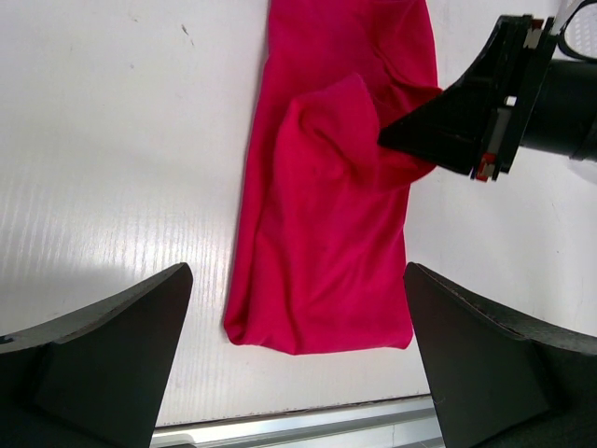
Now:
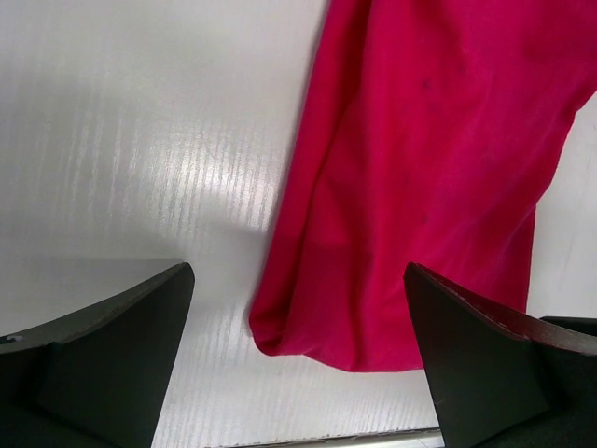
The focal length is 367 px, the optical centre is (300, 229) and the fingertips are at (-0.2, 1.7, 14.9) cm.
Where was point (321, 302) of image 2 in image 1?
[267, 306]
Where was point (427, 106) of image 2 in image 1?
[315, 184]
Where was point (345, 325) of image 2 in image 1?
[285, 321]
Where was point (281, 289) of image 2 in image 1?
[241, 302]
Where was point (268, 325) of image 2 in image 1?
[235, 325]
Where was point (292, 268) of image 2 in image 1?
[247, 288]
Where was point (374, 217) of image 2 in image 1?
[293, 250]
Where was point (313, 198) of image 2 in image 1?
[255, 243]
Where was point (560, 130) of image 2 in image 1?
[404, 187]
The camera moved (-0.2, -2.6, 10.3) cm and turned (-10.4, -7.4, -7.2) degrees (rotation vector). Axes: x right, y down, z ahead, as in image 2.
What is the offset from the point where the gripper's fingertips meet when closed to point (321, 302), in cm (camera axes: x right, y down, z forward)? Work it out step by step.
Same point in image 1: (267, 306)
Lens distortion: small
Corrected for the turn = (267, 306) rotated by (10.4, 7.4, 7.2) degrees = (310, 237)
Shift in y = 237 - 302 = -65 px
Pixels from centre = 237 - 229 = 8 px
Depth = (focal length * move down - pixels from centre * move ahead) / shift = (367 * (-2.6) - 8 * 10.3) / (-65) = (-954.2 - 82.4) / (-65) = -1036.6 / (-65) = 15.9 cm
Right of the camera = (x - centre x) * depth / focal length = (321 - 300) * 15.9 / 367 = 0.9 cm
Down from the camera = (y - centre y) * depth / focal length = (302 - 229) * 15.9 / 367 = 3.2 cm
From the fingertips = (right, down, depth) - fingertips = (0.9, 3.2, 15.9) - (-0.2, 1.7, 14.9) = (1.1, 1.5, 1.0) cm
Between the fingers? maybe
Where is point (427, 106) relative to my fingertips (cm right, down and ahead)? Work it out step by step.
Same point in image 1: (315, 184)
Lens distortion: small
Corrected for the turn = (315, 184) rotated by (10.4, 7.4, 7.2) degrees = (375, 118)
Shift in x = 375 - 427 = -52 px
Pixels from centre = 375 - 300 = 75 px
Depth = (focal length * move right - pixels from centre * move ahead) / shift = (367 * (-0.2) - 75 * 10.3) / (-52) = (-73.4 - 772.5) / (-52) = -845.9 / (-52) = 16.3 cm
Right of the camera = (x - centre x) * depth / focal length = (427 - 300) * 16.3 / 367 = 5.6 cm
Down from the camera = (y - centre y) * depth / focal length = (106 - 229) * 16.3 / 367 = -5.5 cm
From the fingertips = (right, down, depth) - fingertips = (5.6, -5.5, 16.3) - (-0.2, 1.7, 14.9) = (5.8, -7.2, 1.4) cm
Between the fingers? no
